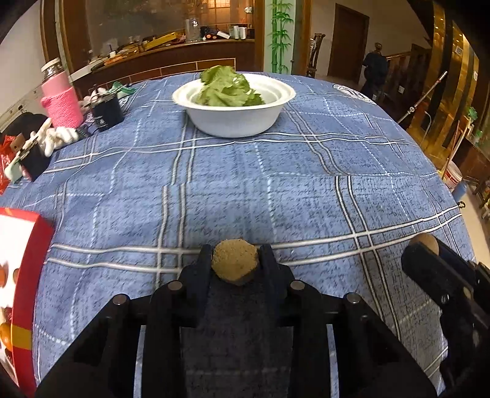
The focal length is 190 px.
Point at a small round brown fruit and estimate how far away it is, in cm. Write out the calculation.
Location: (235, 262)
Edges: (228, 283), (241, 238)
Span in pixels = sqrt((241 - 228)^2 + (283 - 238)^2) = 47 px
True span ≈ 2.8 cm
Depth = focal length * true span / span in pixels = 190 * 2.8 / 47 = 11.3 cm
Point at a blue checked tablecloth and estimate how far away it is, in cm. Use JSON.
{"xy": [276, 190], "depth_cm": 16.0}
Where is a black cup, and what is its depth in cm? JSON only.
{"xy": [107, 112], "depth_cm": 24.0}
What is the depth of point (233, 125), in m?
0.189
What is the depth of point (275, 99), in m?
0.210
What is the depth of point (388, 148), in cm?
21.0
